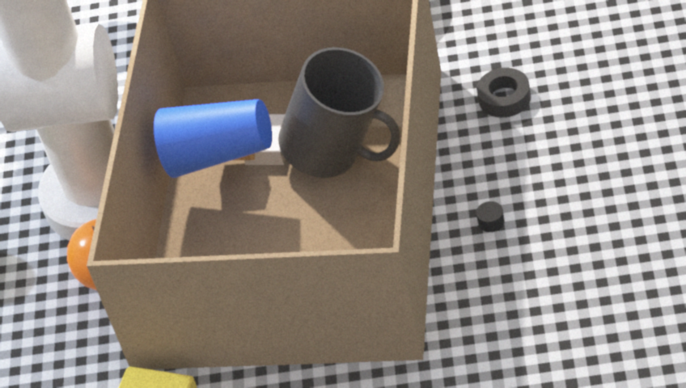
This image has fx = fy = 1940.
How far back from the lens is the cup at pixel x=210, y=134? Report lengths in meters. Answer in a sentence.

In camera coordinates, the cup at pixel x=210, y=134 has a depth of 2.00 m.

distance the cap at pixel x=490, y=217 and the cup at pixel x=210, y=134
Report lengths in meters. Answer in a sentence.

As the crow flies, the cap at pixel x=490, y=217 to the cup at pixel x=210, y=134 is 0.30 m.

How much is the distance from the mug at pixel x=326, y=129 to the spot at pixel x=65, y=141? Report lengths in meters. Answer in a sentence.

The vector from the mug at pixel x=326, y=129 to the spot at pixel x=65, y=141 has a length of 0.27 m.

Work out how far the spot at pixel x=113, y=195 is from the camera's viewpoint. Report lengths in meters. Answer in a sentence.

The spot at pixel x=113, y=195 has a depth from the camera of 1.92 m.

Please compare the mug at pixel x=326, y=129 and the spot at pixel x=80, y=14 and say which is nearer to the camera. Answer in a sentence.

Looking at the mug at pixel x=326, y=129 and the spot at pixel x=80, y=14, the camera sits closer to the mug at pixel x=326, y=129.

